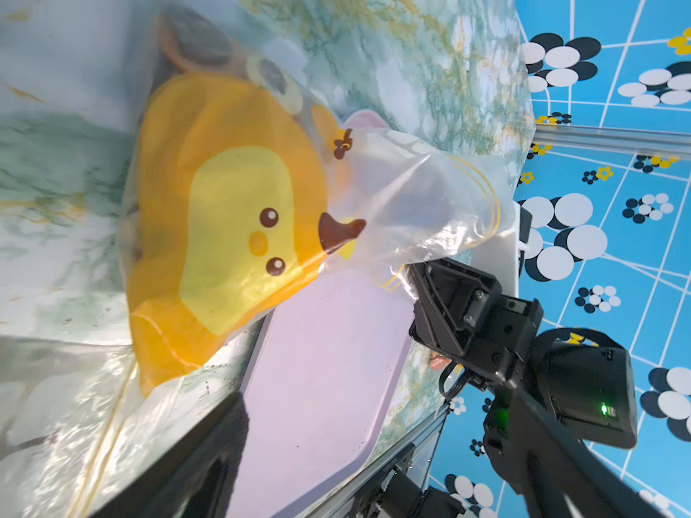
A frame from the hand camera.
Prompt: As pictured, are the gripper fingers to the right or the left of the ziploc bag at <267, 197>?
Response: right

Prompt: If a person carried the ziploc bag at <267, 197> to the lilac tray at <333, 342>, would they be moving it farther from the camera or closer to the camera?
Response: farther

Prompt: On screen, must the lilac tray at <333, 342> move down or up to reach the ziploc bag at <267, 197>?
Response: up

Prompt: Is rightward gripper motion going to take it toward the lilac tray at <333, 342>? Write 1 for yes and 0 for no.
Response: 0

